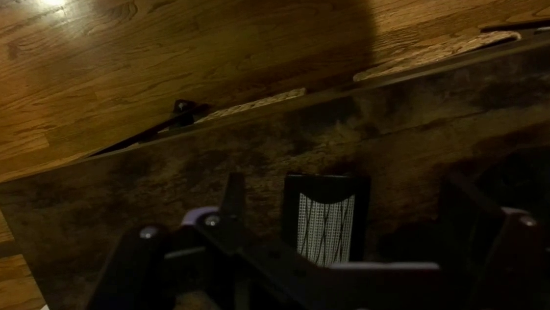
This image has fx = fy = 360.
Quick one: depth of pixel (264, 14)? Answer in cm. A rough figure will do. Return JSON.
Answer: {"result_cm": 109}
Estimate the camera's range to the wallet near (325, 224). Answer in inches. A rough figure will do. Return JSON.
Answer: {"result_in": 15}
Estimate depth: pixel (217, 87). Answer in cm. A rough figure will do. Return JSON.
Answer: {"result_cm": 116}
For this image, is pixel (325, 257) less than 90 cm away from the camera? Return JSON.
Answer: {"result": true}
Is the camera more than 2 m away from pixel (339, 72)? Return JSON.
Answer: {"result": false}
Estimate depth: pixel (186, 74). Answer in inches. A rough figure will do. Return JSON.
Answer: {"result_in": 46}
